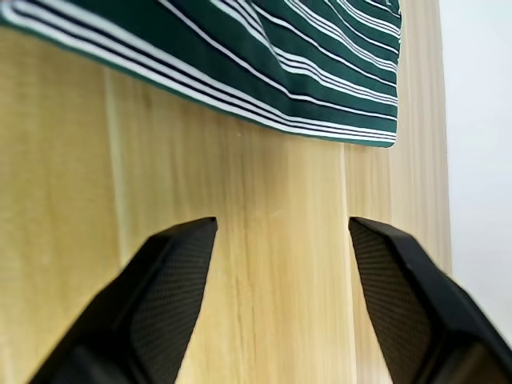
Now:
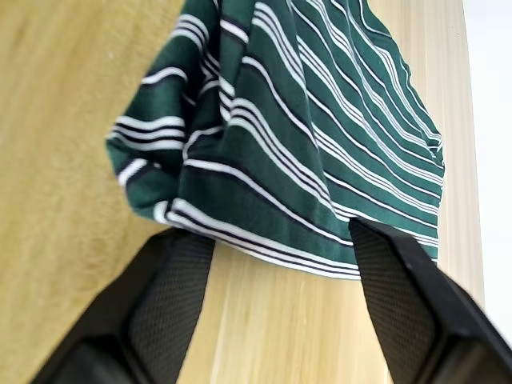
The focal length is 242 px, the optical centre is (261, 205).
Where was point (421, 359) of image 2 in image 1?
on the gripper
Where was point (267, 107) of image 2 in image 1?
out of view
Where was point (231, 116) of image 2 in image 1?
out of view
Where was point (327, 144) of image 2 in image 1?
out of view
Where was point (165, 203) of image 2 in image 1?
out of view
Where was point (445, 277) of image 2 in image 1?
on the gripper
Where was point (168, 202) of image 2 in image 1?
out of view
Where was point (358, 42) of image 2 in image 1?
out of view
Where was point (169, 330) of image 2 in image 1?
on the gripper
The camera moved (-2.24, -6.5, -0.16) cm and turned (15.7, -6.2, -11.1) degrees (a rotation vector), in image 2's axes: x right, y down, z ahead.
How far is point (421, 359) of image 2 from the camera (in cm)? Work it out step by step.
Same point in image 1: it moves with the camera, so can't triangulate
Depth by eye ≈ 5.9 cm
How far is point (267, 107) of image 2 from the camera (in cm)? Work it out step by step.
Same point in image 1: out of view, so can't triangulate
Depth by eye ≈ 11.0 cm
